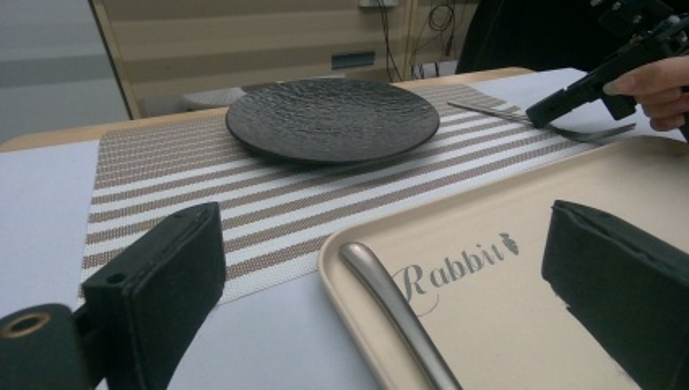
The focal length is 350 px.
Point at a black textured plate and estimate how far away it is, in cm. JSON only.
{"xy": [330, 121], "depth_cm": 36.2}
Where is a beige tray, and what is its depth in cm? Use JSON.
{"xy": [512, 343], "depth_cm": 16.6}
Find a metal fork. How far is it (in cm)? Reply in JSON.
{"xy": [580, 137], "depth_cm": 36.4}
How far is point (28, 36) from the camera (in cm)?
99.5
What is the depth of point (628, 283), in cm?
6.9
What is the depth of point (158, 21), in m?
1.137
